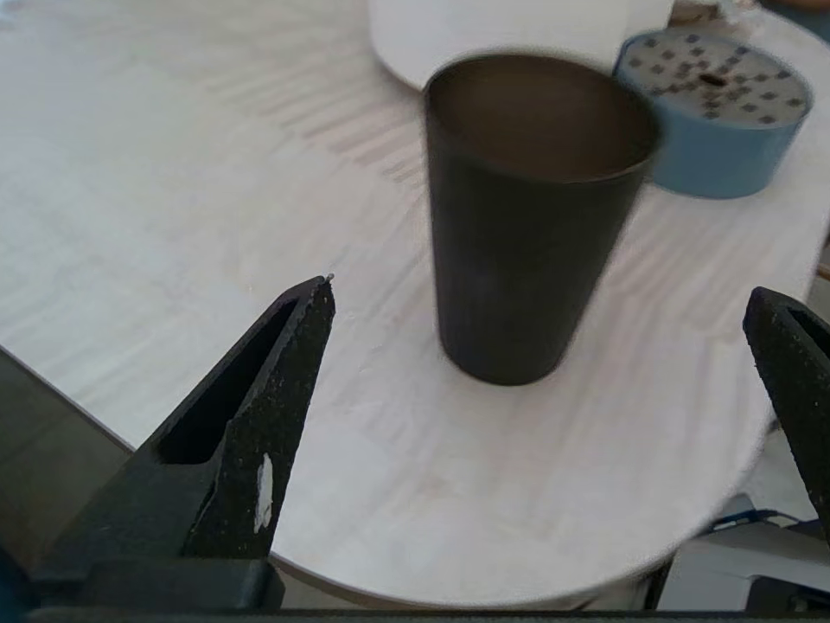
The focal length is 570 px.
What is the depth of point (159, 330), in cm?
24.1
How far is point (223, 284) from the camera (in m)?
0.263
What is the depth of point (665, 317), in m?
0.281
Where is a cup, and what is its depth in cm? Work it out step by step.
Position in the image: (543, 132)
Edges: (539, 56), (555, 368)
Size in pixels = √((555 - 539)² + (368 - 56)²) = 312 px
Actual size ≈ 12.1 cm
Distance from the camera = focal length · actual size / size in pixels = 570 · 12.1 / 312 = 22.1 cm
